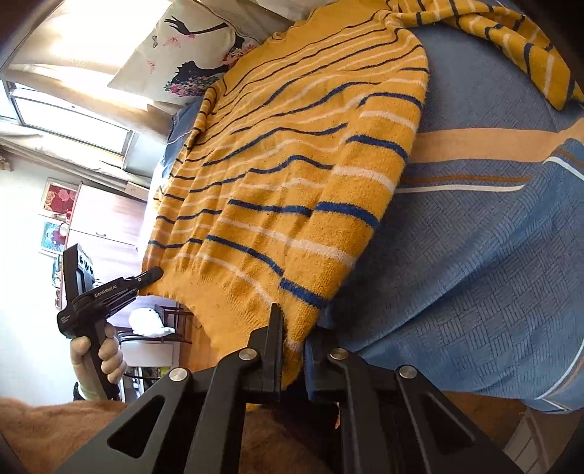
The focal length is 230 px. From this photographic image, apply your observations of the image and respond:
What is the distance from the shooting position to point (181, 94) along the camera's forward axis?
47.6 cm

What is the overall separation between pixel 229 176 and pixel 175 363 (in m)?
2.204

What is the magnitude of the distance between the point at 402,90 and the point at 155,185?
2.345 feet

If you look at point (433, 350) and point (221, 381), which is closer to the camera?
point (221, 381)

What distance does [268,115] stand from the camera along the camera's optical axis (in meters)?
0.225

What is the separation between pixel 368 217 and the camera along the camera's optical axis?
98 mm

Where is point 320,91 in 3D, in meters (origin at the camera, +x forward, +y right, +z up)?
(0.171, 0.026, 0.132)

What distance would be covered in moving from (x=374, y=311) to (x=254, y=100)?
278mm

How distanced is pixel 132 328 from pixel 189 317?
0.562 m

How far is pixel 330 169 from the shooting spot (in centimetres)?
14.2

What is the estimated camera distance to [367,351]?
11.2 cm

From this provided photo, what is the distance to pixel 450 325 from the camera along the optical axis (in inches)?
3.35

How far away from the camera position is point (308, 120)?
17.8cm

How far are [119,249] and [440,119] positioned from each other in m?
2.143

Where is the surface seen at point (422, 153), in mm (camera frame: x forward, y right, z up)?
(115, 80, 53)

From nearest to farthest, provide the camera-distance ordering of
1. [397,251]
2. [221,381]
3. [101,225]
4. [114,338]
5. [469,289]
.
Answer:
[221,381], [469,289], [397,251], [114,338], [101,225]

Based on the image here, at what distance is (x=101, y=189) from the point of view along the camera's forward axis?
135.7 centimetres

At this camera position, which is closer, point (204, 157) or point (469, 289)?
point (469, 289)

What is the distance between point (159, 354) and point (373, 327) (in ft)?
7.269

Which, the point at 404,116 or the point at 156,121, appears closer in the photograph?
the point at 404,116

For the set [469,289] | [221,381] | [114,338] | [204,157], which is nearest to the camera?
[221,381]

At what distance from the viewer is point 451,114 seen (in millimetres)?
105

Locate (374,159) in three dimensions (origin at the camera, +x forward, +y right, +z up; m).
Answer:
(0.099, 0.040, 0.038)
